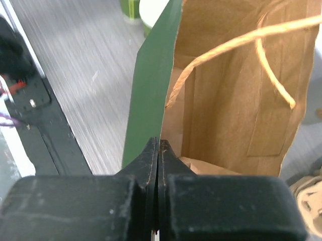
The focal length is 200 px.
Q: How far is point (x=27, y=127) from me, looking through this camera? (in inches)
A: 16.7
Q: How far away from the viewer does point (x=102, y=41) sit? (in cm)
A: 49.0
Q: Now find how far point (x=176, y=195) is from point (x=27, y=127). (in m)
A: 0.489
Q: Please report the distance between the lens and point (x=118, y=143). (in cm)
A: 44.7
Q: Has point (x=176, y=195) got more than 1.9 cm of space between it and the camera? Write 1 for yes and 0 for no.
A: 1
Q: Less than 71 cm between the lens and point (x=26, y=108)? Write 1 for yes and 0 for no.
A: 1
